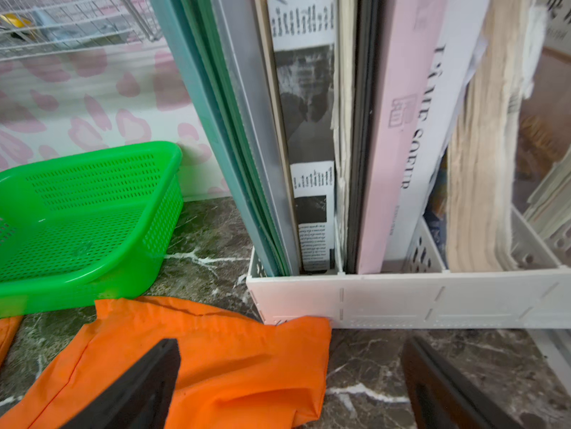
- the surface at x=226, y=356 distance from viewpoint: 250 mm
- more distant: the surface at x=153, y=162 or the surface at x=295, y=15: The surface at x=153, y=162
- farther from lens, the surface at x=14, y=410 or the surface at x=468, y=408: The surface at x=14, y=410
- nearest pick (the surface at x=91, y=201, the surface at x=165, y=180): The surface at x=165, y=180
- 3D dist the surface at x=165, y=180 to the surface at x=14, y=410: 268 mm
